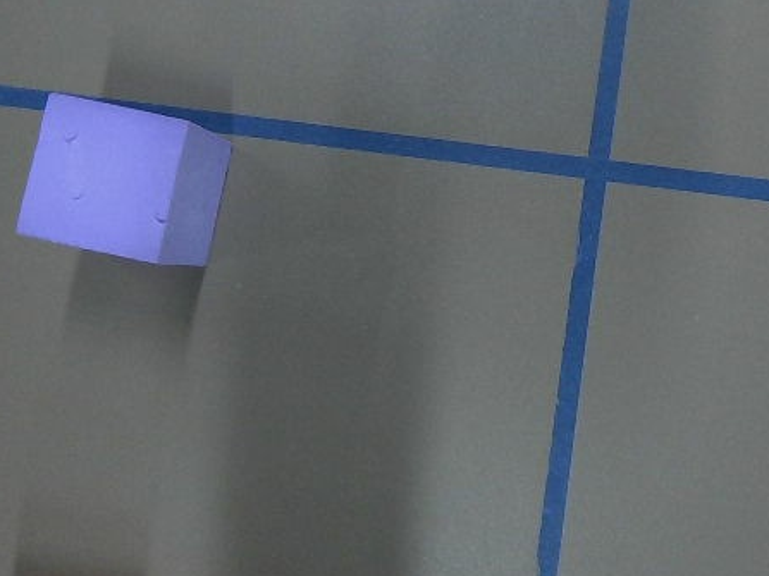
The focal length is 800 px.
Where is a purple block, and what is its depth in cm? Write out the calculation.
Position in the image: (126, 183)
Edges: (34, 162), (219, 202)
Size in pixels = √((219 - 34)² + (202 - 162)²) = 189 px
Physical size ≈ 8.0 cm
Distance = focal length · physical size / size in pixels = 800 · 8.0 / 189 = 33.9 cm
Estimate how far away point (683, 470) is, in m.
0.364
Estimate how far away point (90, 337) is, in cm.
38.2
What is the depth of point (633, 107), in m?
0.377
